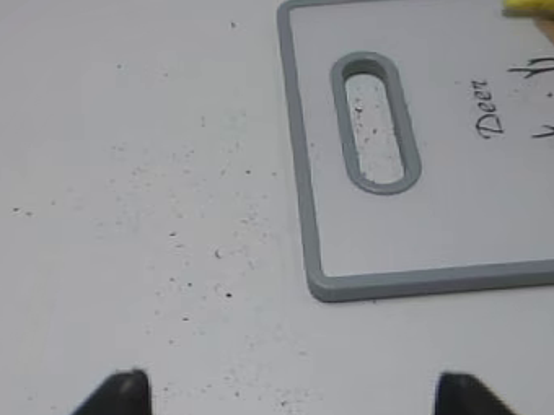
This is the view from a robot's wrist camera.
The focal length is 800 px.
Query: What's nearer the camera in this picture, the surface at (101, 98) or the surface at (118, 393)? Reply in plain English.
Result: In this photo, of the surface at (101, 98) and the surface at (118, 393), the one closer to the camera is the surface at (118, 393).
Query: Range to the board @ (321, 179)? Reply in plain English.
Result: The estimated depth of the board @ (321, 179) from the camera is 0.422 metres.
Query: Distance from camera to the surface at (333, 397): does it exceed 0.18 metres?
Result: yes
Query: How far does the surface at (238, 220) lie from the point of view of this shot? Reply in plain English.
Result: The camera is separated from the surface at (238, 220) by 0.414 metres.
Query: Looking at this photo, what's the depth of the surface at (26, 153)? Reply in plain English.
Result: In camera coordinates, the surface at (26, 153) has a depth of 0.450 metres.
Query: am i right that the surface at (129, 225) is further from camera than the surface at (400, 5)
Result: no
